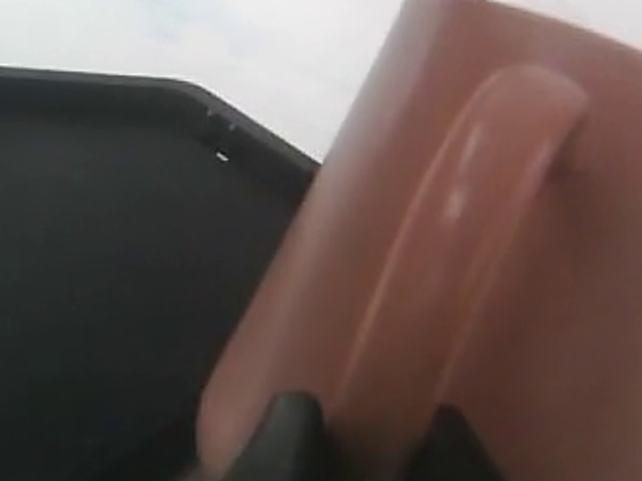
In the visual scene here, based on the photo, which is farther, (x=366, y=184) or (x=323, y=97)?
(x=323, y=97)

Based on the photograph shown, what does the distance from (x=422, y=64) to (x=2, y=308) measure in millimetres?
174

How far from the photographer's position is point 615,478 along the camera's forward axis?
119 mm

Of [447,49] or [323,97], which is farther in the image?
[323,97]

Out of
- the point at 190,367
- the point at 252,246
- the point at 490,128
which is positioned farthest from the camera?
the point at 252,246

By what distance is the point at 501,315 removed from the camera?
11.4cm

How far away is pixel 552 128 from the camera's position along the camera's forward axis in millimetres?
107

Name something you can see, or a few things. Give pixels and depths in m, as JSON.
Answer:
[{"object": "pink mug", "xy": [602, 279], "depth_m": 0.116}]

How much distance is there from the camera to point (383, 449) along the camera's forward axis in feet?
0.35

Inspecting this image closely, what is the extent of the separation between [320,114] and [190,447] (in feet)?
0.57

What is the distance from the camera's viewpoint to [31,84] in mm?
325

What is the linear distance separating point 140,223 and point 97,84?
62 millimetres

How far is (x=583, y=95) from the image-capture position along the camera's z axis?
11.3cm

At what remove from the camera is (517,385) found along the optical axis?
0.12 meters

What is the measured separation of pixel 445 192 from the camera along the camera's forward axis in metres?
0.11

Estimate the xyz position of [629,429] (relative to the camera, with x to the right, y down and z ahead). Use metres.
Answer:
(0.039, 0.024, 0.119)

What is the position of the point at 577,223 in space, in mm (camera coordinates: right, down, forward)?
(31, -2, 115)

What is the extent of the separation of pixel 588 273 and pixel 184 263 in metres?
0.19
